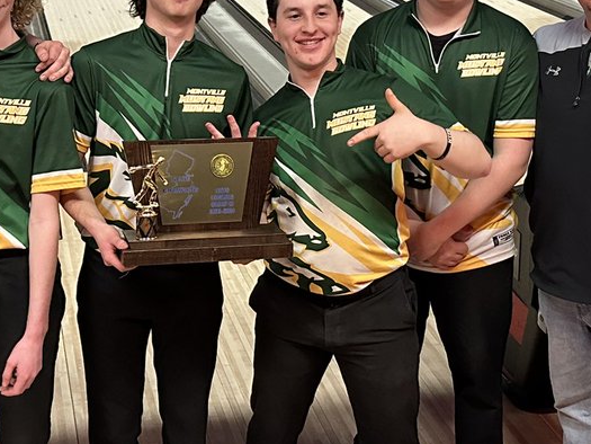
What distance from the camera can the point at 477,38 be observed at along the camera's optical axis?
199cm

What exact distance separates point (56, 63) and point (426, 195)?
72cm

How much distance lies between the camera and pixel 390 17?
6.85ft

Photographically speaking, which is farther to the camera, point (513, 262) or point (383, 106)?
point (513, 262)

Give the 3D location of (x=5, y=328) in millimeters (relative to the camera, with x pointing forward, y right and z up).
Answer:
(1809, -481, -175)

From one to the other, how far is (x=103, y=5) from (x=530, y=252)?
3764 mm

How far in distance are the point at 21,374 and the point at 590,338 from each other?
3.43 feet

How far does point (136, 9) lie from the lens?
1982mm

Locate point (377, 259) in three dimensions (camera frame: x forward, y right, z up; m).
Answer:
(1.88, 0.14, -0.06)

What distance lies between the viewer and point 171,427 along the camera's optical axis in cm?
201

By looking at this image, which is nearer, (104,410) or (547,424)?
(104,410)

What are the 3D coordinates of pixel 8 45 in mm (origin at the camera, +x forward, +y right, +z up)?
(1813, -486, 298)

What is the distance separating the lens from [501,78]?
77.6 inches

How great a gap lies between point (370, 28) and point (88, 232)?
2.30 feet

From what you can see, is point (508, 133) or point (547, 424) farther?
point (547, 424)

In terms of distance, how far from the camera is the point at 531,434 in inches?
100

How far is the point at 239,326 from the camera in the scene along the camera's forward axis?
298cm

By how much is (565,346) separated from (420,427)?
56 cm

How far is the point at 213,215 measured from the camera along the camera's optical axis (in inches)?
69.6

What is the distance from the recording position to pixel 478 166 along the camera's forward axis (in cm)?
187

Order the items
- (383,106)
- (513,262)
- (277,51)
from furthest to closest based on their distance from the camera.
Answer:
(277,51) → (513,262) → (383,106)

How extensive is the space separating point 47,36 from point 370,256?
3.52 metres

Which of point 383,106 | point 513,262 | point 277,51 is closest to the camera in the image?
point 383,106
